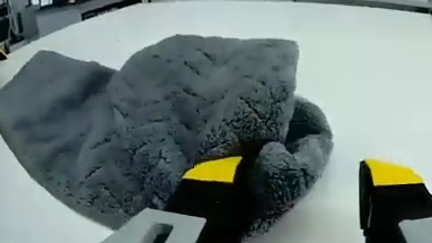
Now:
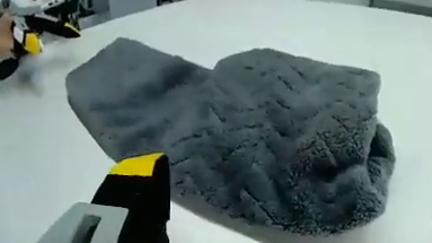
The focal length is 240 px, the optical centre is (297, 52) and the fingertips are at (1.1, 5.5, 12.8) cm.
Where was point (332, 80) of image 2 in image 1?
[241, 57]
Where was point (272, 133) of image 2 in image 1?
[179, 127]
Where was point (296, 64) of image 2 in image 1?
[203, 46]
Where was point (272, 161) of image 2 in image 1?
[181, 157]
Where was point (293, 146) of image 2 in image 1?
[200, 138]
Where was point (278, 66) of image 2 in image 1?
[185, 50]
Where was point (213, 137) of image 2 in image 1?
[120, 138]
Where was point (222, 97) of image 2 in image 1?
[127, 93]
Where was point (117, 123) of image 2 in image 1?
[38, 140]
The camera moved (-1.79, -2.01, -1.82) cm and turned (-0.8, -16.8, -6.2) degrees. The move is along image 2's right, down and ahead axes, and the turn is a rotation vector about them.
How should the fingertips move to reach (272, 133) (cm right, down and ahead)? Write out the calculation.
Match in image 1: (179, 127)
Lens distortion: large, but it mostly cancels out here
Corrected for the turn = (179, 127) rotated by (0.8, 16.8, 6.2) degrees = (251, 108)
Parallax in y = 108 − 133 = -25 px
Pixels from centre = 108 − 52 = 56 px
Depth = (focal length × move down − pixels from centre × move ahead) / parallax = (240 × (-2.01) − 56 × (-1.82)) / (-25) = (-482.4 − (-101.92)) / (-25) = -380.48 / (-25) = 15.2 cm
Right of the camera ≈ -1.6 cm
Down from the camera ≈ 5.4 cm
From the fingertips = (right, down, depth) − fingertips = (-1.6, 5.4, 15.2) − (1.1, 5.5, 12.8) = (-2.7, -0.1, 2.4) cm
Between the fingers? no
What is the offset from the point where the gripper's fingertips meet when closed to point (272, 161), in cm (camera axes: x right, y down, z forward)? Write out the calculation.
Match in image 1: (181, 157)
Lens distortion: too large to triangulate
Depth by eye ≈ 14.0 cm
Right of the camera ≈ -1.6 cm
Down from the camera ≈ 6.9 cm
From the fingertips = (right, down, depth) − fingertips = (-1.6, 6.9, 14.0) − (1.1, 5.5, 12.8) = (-2.7, 1.4, 1.2) cm
Between the fingers? maybe
